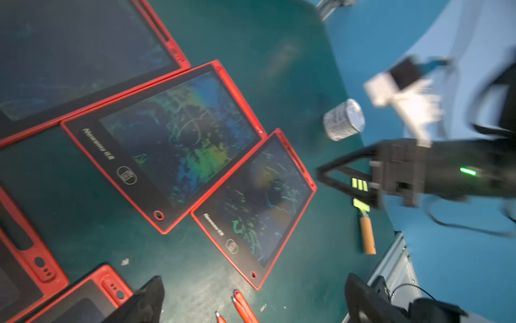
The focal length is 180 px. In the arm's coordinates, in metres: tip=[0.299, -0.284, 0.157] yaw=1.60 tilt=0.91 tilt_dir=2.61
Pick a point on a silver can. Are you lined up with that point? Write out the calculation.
Silver can: at (343, 120)
Spot straight below the gripper: (183, 250)
Offset right in the picture: about 0.299 m
Offset up in the picture: about 0.231 m
Picture right, in the arm's axes = (cos(yaw), sin(yaw)) = (cos(1.60), sin(1.60)) = (-0.029, 1.000)
Picture up, in the arm's axes = (-sin(yaw), cos(yaw)) = (-1.000, -0.029)
Move = offset right * picture right + offset up * picture up = 0.299 * (-0.029, 1.000) + 0.231 * (-1.000, -0.029) = (-0.240, 0.292) m
Goal = tip + move = (0.299, -0.284) + (-0.240, 0.292) = (0.059, 0.008) m
Distance to move = sqrt((-0.240)^2 + 0.292^2) = 0.378 m
Lined up (within 0.02 m)? 0.378 >= 0.02, so no
